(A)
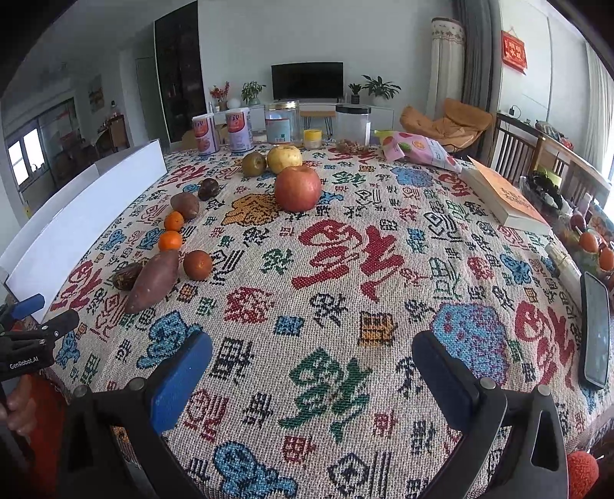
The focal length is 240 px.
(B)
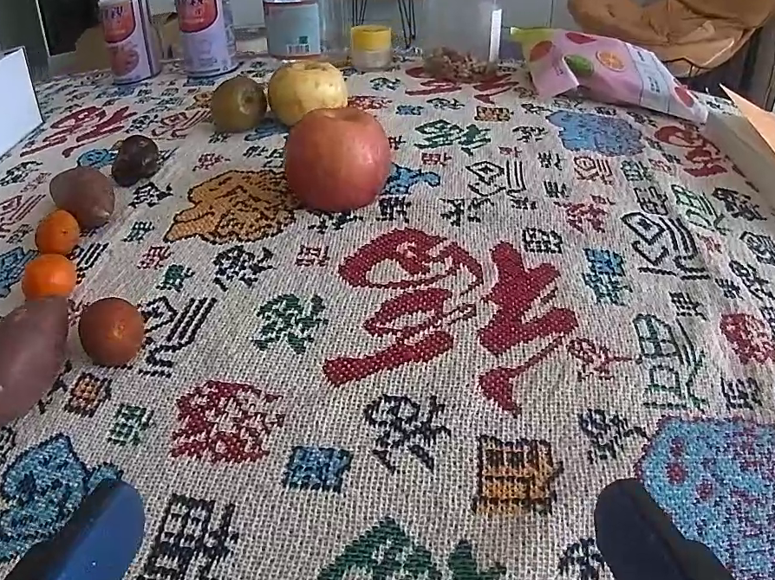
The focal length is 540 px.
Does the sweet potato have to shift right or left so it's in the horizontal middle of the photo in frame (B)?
right
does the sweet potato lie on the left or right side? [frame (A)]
left
